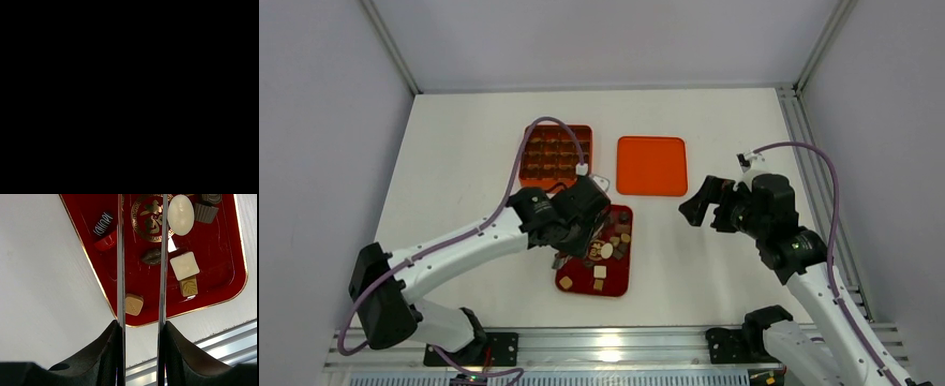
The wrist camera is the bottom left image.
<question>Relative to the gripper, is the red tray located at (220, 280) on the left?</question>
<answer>No.</answer>
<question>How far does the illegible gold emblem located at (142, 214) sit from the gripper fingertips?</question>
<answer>Approximately 14.2 centimeters.</answer>
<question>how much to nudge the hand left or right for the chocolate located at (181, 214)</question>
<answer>4.1 centimeters to the right.</answer>
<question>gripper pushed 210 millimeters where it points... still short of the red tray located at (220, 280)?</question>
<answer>No.</answer>
